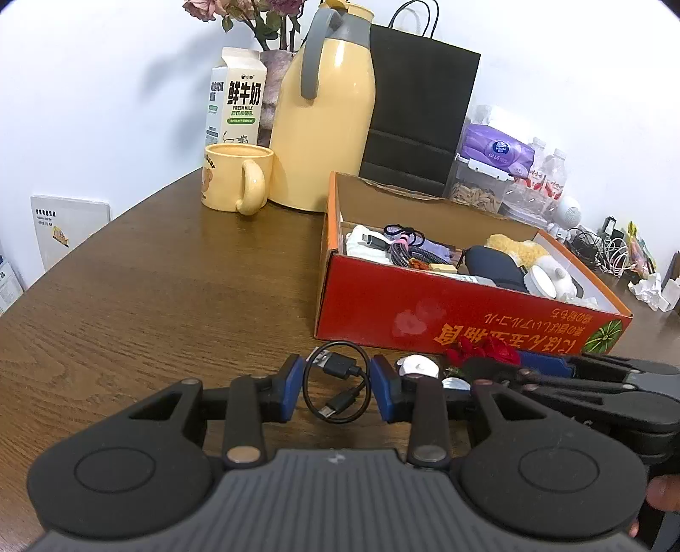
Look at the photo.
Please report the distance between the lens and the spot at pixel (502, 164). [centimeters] about 48.4 cm
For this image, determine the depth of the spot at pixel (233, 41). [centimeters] about 50.2 cm
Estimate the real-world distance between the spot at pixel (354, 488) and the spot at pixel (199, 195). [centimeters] about 45.7 cm
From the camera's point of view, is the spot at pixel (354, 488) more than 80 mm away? no
